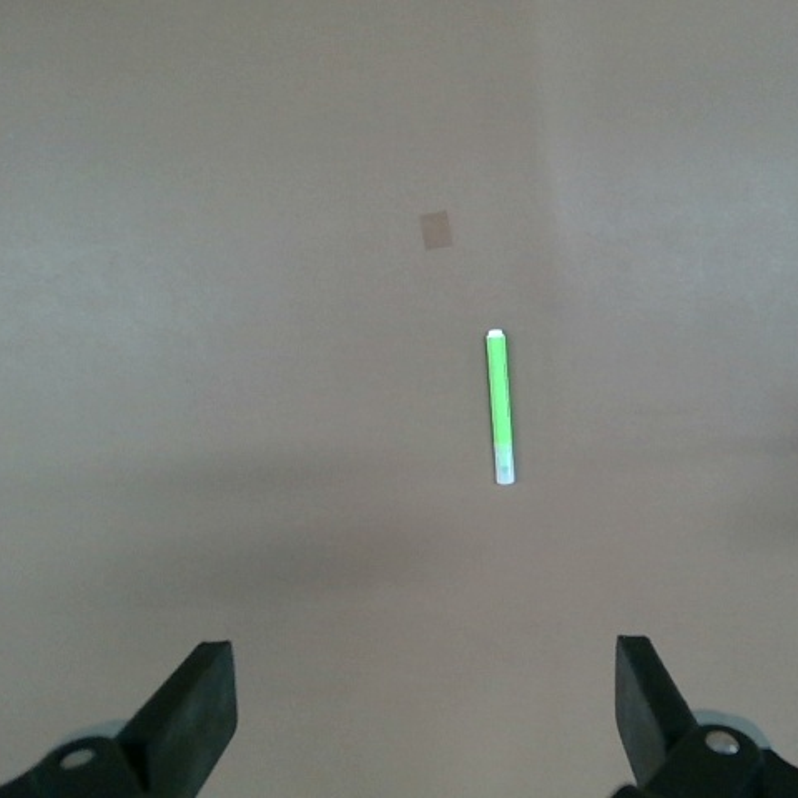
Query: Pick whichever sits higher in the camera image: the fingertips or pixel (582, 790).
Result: The fingertips are higher in the camera image.
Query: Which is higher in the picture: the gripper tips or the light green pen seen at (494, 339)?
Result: In the picture, the light green pen seen at (494, 339) appears higher than the gripper tips.
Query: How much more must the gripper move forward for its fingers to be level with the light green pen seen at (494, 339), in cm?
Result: Estimated 39.1 cm.
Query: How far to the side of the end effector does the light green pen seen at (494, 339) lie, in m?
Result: Roughly 0.031 m right.
